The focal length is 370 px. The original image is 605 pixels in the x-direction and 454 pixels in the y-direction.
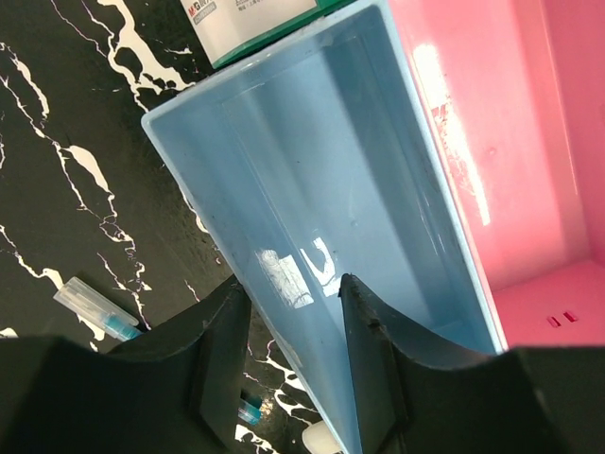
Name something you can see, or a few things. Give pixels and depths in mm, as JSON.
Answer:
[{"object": "end blue bin", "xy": [313, 169], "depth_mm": 180}, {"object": "blue pen", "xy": [92, 308], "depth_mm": 204}]

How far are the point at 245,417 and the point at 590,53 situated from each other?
26.3cm

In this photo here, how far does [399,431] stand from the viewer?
7.3cm

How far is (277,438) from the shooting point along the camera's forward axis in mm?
251

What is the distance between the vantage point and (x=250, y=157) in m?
0.177

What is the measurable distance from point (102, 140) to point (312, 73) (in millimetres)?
106

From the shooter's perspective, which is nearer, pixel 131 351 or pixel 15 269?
pixel 131 351

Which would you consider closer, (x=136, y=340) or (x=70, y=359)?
(x=70, y=359)

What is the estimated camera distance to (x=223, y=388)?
0.321 ft

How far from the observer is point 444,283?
7.88 inches

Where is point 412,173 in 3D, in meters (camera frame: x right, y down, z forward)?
(0.053, -0.028, 0.178)

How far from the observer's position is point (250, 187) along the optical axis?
169mm

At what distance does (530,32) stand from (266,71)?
116 mm

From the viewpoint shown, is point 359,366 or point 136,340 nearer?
point 136,340

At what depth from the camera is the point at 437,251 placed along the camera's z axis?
0.635ft

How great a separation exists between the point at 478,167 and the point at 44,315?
254 mm

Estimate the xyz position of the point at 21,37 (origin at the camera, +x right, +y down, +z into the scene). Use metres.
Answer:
(-0.125, -0.085, 0.161)

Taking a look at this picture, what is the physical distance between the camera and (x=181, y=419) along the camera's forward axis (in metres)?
0.065
